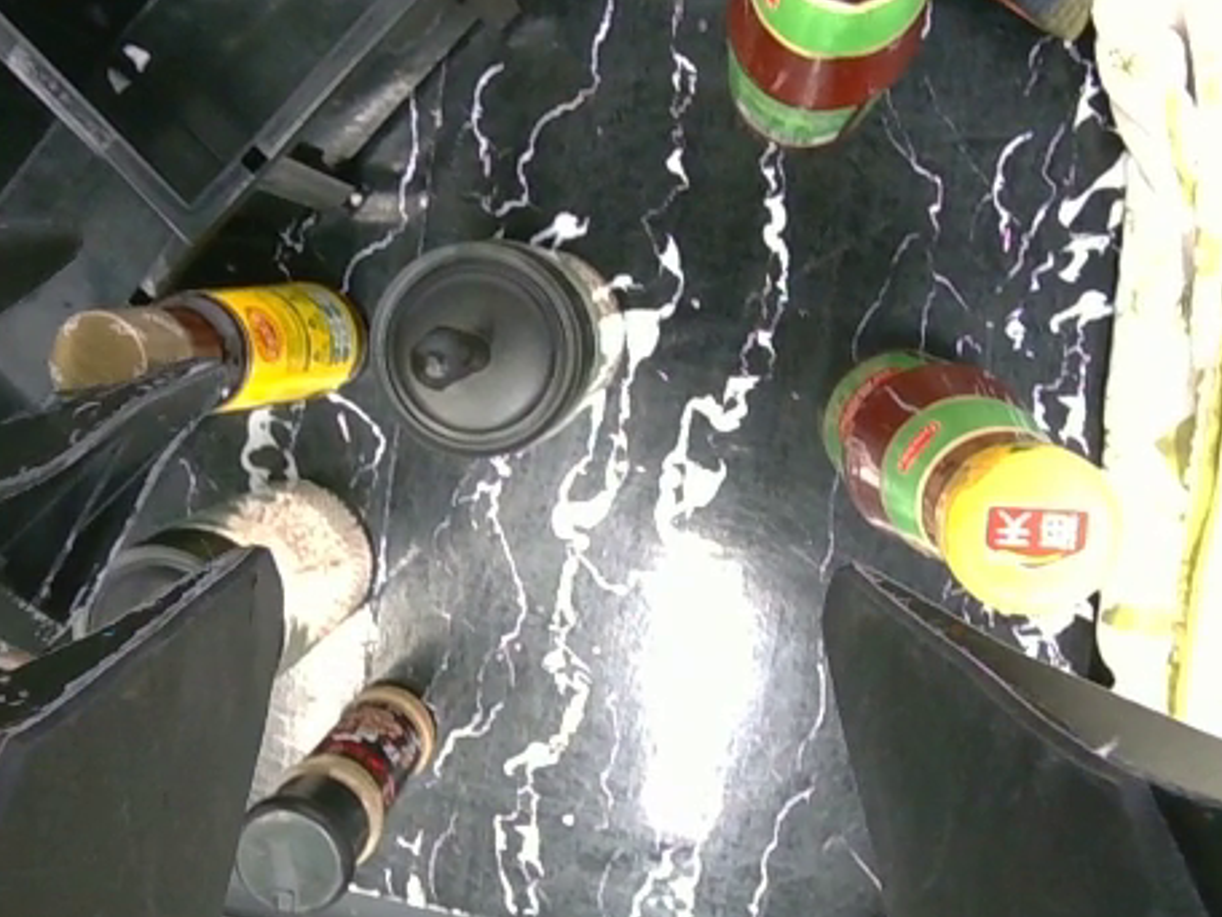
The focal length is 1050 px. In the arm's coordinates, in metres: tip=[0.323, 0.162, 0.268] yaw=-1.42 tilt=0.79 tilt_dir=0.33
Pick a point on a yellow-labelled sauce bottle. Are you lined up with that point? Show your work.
Yellow-labelled sauce bottle: at (290, 336)
Going straight down, the gripper lands at: (670, 439)
Gap right in the picture ~ -0.119 m
Gap up in the picture ~ 0.039 m
Picture right, in the arm's axes = (cos(yaw), sin(yaw)) = (cos(-1.42), sin(-1.42)) = (0.150, -0.989)
Picture up, in the arm's axes = (-sin(yaw), cos(yaw)) = (0.989, 0.150)
Move = gap right * picture right + gap up * picture up = -0.119 * (0.150, -0.989) + 0.039 * (0.989, 0.150) = (0.021, 0.124) m
Goal = tip + move = (0.323, 0.162) + (0.021, 0.124) = (0.344, 0.286) m
Distance to move = sqrt(0.021**2 + 0.124**2) = 0.126 m
Lined up (within 0.02 m)? 0.126 >= 0.02, so no
